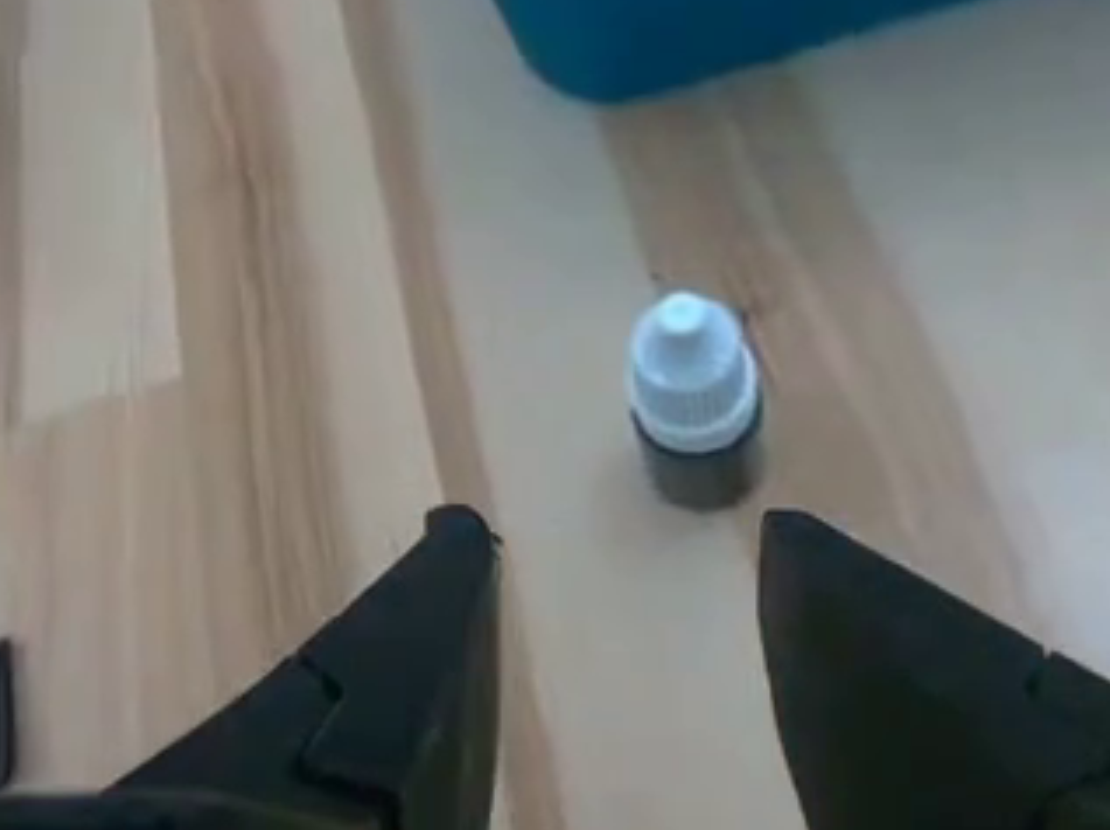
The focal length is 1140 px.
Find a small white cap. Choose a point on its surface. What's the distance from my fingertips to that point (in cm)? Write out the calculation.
Where the fingertips would meet: at (632, 554), depth: about 10.9 cm
Small white cap: at (695, 369), depth: about 14.3 cm
Ahead = object depth - fingertip depth = 14.3 - 10.9 = 3.4 cm
Right of the fingertips: about 1.1 cm
Down from the fingertips: about -1.7 cm
Total distance = sqrt(ahead^2 + right^2 + down^2) = sqrt(3.4^2 + 1.1^2 + (-1.7)^2) = 4.0 cm
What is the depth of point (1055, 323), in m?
0.180
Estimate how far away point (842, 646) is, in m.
0.084
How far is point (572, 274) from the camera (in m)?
0.202
